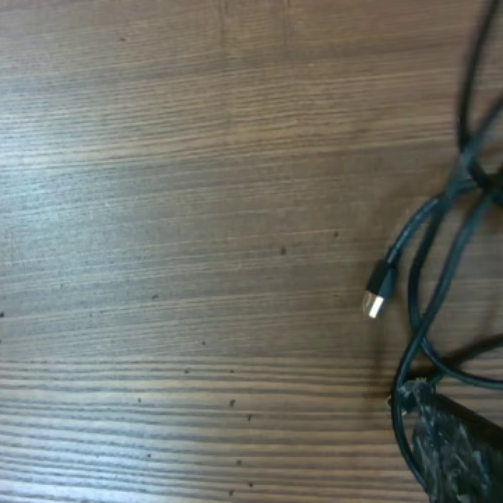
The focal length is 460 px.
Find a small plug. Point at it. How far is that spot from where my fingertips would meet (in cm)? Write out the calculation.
Where the fingertips would meet: at (201, 413), depth ≈ 9.5 cm
Small plug: at (380, 285), depth ≈ 25.7 cm
Forward = object depth − fingertip depth = 25.7 − 9.5 = 16.2 cm
Right of the fingertips ≈ 10.0 cm
Down from the fingertips ≈ -1.5 cm
Straight-line distance = √(forward² + right² + down²) = √(16.2² + 10.0² + (-1.5)²) = 19.1 cm
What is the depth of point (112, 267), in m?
0.280
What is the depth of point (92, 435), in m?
0.288
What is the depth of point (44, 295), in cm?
28.7
